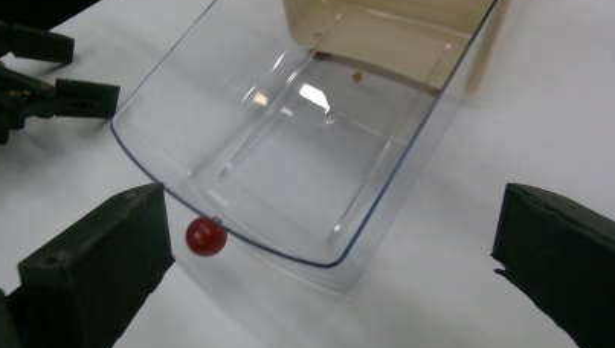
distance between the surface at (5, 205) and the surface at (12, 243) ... 1.3 inches
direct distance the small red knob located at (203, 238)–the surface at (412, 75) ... 6.5 inches
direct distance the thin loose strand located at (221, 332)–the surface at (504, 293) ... not found
